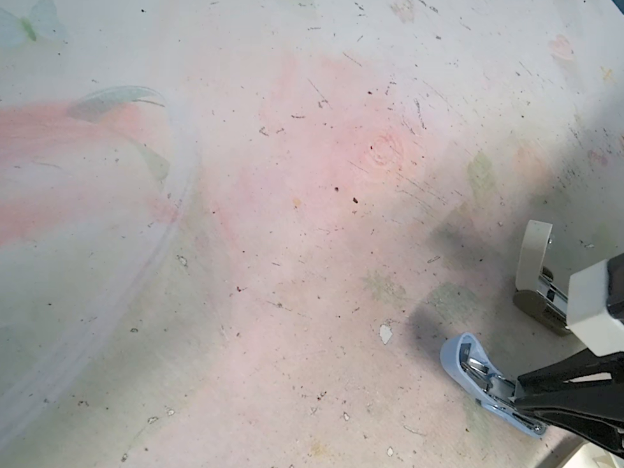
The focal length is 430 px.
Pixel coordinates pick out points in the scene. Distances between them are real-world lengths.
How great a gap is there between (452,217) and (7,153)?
289 mm

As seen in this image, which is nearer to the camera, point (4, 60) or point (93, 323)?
point (93, 323)

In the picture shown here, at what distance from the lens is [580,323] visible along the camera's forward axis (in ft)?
0.55

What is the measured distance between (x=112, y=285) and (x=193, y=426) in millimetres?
88

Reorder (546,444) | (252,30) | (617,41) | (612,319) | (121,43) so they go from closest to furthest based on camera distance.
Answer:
(612,319), (546,444), (121,43), (252,30), (617,41)

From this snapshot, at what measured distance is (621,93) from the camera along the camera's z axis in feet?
1.55

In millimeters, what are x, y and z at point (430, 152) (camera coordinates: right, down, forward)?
(101, -61, 364)

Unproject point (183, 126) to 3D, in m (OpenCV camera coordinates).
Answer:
(-0.081, -0.063, 0.322)

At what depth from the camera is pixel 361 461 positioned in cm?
25.0

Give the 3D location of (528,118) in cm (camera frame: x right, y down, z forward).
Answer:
(21.3, -10.4, 41.3)

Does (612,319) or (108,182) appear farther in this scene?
(108,182)

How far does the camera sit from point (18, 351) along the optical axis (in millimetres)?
245

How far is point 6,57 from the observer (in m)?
0.32

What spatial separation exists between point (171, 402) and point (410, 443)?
0.481ft

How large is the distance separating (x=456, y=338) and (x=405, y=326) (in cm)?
3.8

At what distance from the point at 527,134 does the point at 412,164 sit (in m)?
0.14

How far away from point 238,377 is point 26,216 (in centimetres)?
14.2

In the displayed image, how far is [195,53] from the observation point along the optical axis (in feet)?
1.15

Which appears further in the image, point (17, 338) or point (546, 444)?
point (546, 444)

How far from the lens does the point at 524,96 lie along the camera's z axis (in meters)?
0.42

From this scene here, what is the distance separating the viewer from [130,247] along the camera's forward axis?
0.28m

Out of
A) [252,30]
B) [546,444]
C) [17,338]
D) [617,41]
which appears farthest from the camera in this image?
[617,41]

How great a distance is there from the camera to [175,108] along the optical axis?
0.33 metres
